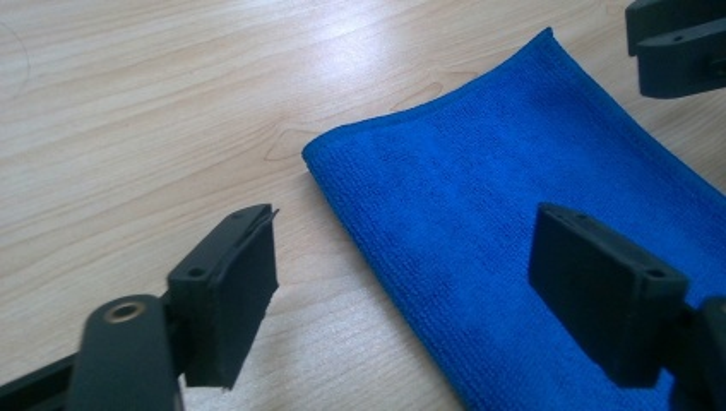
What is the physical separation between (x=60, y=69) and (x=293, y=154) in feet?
0.410

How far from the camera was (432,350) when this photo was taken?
0.410ft

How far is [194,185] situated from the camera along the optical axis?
15.4cm

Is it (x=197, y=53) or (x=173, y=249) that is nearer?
(x=173, y=249)

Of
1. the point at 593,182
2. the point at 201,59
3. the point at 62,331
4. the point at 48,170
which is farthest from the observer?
the point at 201,59

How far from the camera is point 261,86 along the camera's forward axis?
0.618ft

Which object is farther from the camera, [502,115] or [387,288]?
[502,115]

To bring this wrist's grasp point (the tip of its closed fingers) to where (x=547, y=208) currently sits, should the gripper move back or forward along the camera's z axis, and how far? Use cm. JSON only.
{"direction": "back", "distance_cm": 1.9}

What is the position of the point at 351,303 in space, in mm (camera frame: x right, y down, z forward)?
(-4, 36, 136)

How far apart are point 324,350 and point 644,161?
0.558ft

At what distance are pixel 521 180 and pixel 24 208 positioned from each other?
0.204 m

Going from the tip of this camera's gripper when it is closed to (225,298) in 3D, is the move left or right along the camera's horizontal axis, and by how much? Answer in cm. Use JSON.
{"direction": "left", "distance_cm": 3.4}

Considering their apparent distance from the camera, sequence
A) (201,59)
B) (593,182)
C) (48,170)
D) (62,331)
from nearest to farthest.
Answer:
(62,331), (48,170), (593,182), (201,59)

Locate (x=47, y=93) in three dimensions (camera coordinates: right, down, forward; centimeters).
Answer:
(-14.7, -5.2, 17.1)

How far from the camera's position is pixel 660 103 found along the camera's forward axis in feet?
0.712

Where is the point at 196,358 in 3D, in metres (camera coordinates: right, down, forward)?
(-0.030, 0.027, 0.065)

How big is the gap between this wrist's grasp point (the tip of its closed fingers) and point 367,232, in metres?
0.025

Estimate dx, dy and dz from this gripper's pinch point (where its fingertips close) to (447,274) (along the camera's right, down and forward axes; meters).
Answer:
(0.022, 0.018, 0.024)

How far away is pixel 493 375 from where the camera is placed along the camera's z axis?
121 millimetres

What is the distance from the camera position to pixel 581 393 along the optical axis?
122 mm

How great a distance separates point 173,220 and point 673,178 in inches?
8.70

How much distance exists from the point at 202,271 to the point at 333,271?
80 millimetres

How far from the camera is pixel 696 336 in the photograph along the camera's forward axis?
2.38 inches

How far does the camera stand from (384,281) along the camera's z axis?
0.133m

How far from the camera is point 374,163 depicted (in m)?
0.151

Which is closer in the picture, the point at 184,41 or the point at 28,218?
the point at 28,218

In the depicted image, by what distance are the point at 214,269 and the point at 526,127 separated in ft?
0.564
